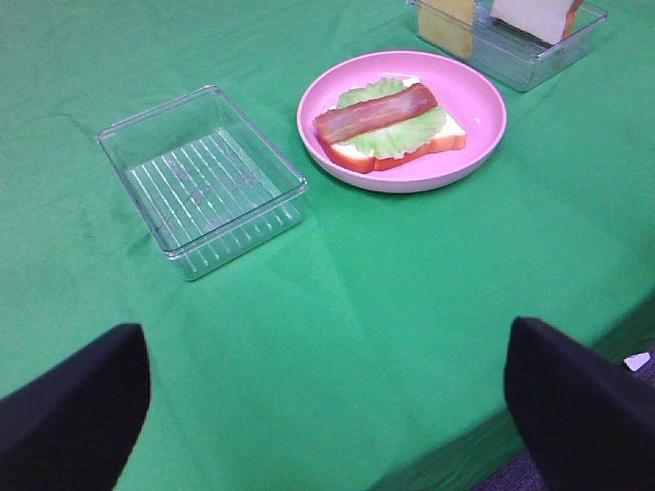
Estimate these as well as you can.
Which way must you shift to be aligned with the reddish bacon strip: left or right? Right, as far as I can tell.
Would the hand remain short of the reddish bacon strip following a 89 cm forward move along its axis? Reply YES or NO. NO
